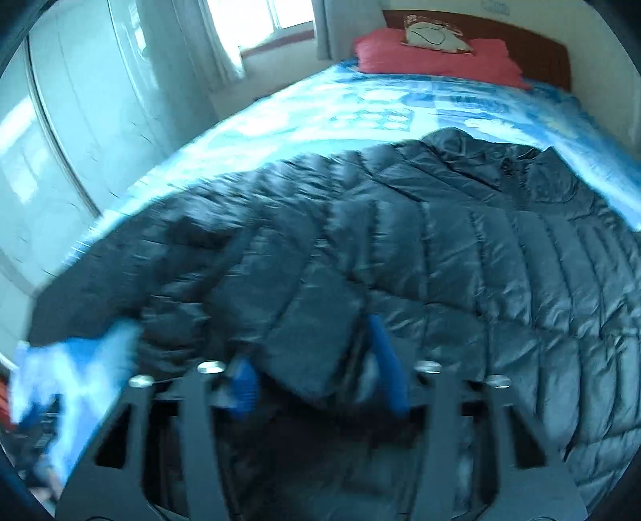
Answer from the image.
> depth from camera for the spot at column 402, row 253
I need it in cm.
Around 16.3 cm
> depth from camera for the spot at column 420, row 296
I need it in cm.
Around 14.1 cm
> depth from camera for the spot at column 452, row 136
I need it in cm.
Around 23.8 cm
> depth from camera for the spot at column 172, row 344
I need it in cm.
Around 15.0 cm
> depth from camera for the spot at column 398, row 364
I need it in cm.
Around 7.7 cm
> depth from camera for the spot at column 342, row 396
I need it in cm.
Around 11.4 cm
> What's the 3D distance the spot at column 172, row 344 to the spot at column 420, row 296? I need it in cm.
Around 17.5 cm
